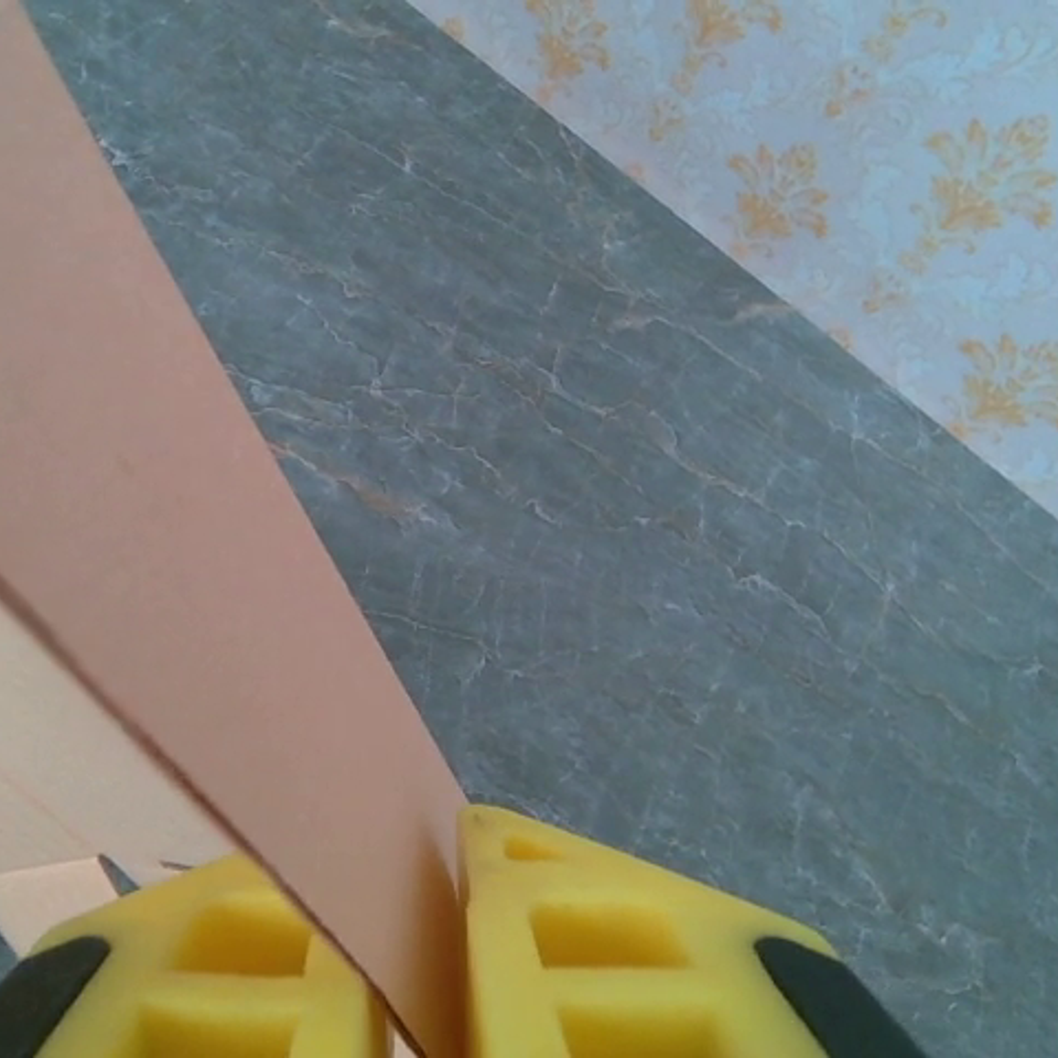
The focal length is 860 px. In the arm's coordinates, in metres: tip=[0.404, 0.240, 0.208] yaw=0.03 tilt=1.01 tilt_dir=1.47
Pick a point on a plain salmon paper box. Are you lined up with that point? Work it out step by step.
Plain salmon paper box: pixel (12, 523)
Where the gripper would land, going straight down: (433, 845)
Offset right in the image ≈ -0.034 m
Offset up in the image ≈ 0.005 m
Image right, in the arm's axes = (cos(yaw), sin(yaw)) = (cos(0.03), sin(0.03)) = (1.000, 0.030)
Image up, in the arm's axes = (-sin(yaw), cos(yaw)) = (-0.030, 1.000)
Move = offset right * image right + offset up * image up = -0.034 * (1.000, 0.030) + 0.005 * (-0.030, 1.000) = (-0.034, 0.004) m
Goal = tip + move = (0.404, 0.240) + (-0.034, 0.004) = (0.370, 0.244) m
Length of the move = sqrt((-0.034)^2 + 0.004^2) = 0.034 m
Lined up (within 0.02 m)? 0.034 >= 0.02, so no
